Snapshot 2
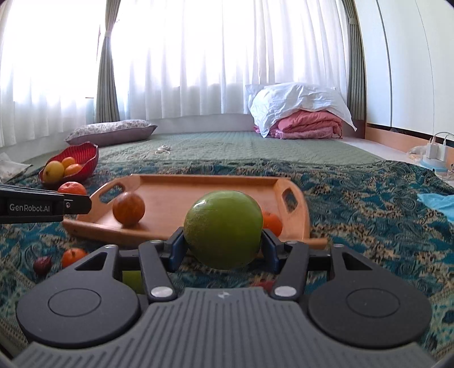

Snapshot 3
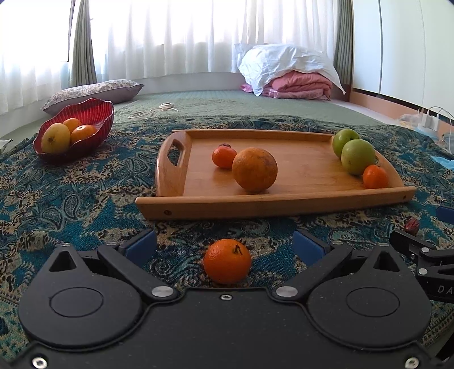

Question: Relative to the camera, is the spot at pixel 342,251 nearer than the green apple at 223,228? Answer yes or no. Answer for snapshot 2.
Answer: Yes.

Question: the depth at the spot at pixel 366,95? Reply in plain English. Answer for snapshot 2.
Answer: 54 inches or so.

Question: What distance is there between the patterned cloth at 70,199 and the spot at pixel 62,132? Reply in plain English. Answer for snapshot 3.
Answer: Approximately 8 inches.

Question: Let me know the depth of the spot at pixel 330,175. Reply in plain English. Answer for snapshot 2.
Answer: Around 22 inches.

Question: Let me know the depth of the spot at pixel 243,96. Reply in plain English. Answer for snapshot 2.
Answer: It's about 65 inches away.

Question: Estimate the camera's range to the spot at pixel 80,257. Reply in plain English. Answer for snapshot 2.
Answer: Estimated at 8 inches.

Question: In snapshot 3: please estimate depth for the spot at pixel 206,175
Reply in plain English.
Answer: 11 inches, roughly.

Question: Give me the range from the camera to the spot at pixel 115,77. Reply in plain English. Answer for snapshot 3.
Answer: 57 inches or so.

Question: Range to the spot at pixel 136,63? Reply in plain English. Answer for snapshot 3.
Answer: Estimated at 56 inches.

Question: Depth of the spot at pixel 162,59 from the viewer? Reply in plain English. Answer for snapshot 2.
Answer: Somewhere near 62 inches.

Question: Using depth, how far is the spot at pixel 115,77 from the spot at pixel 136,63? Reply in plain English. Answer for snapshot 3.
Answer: Close to 8 inches.

